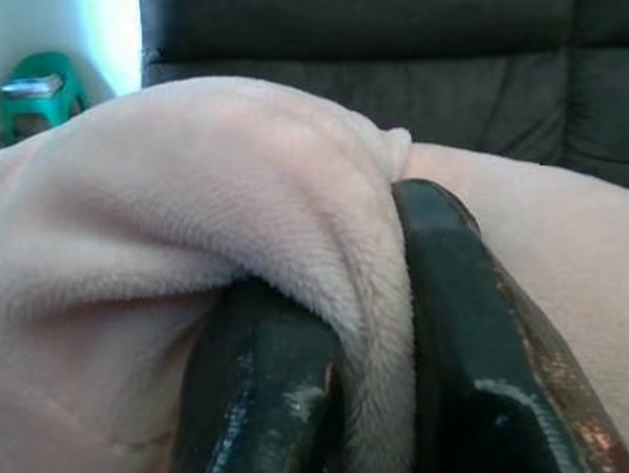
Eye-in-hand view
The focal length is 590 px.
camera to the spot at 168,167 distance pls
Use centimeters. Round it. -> Around 7 centimeters.
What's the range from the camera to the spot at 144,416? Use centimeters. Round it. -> Its depth is about 7 centimeters.
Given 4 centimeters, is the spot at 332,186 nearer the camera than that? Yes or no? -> no
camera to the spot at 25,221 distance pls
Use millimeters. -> Somewhere near 72 millimeters.
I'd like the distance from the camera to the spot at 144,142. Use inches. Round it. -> Approximately 3 inches.
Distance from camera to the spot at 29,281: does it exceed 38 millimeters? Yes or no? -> yes
